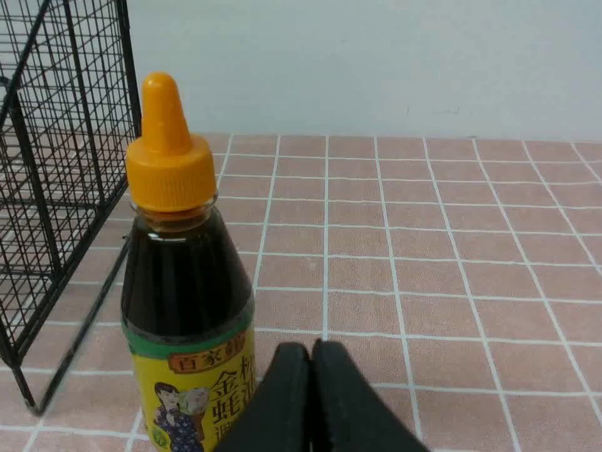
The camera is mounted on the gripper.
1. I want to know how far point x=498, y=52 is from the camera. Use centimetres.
Roughly 53.3 centimetres.
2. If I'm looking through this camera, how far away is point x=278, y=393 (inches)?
3.6 inches or so.
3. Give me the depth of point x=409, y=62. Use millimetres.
Somewhere near 542 millimetres.
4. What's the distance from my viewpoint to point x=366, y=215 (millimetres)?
Depth: 465 millimetres.
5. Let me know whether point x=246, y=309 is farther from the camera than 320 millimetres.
No
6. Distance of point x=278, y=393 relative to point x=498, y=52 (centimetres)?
51.4 centimetres or so.
